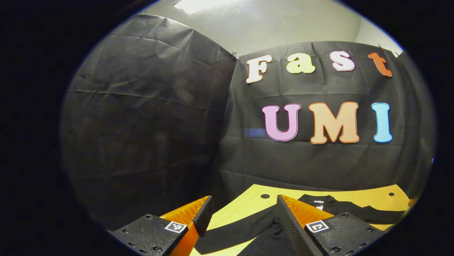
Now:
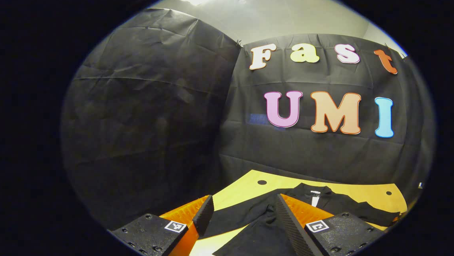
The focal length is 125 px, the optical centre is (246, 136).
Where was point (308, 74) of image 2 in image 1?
[305, 85]
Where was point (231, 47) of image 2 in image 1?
[227, 59]
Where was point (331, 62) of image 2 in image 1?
[327, 71]
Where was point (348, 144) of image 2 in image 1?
[347, 153]
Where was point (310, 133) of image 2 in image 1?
[309, 145]
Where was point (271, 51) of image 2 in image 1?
[267, 63]
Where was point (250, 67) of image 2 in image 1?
[247, 80]
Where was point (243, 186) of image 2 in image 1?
[247, 201]
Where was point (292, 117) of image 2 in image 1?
[291, 130]
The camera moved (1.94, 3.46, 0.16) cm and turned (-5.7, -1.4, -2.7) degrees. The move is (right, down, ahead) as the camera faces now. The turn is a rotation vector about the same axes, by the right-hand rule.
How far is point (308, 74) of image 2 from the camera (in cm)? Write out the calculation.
Same point in image 1: (305, 85)
Lens distortion: too large to triangulate
Estimated depth ≈ 74.1 cm
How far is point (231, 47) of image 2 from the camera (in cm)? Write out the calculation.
Same point in image 1: (227, 59)
Lens distortion: too large to triangulate
Estimated depth ≈ 96.7 cm
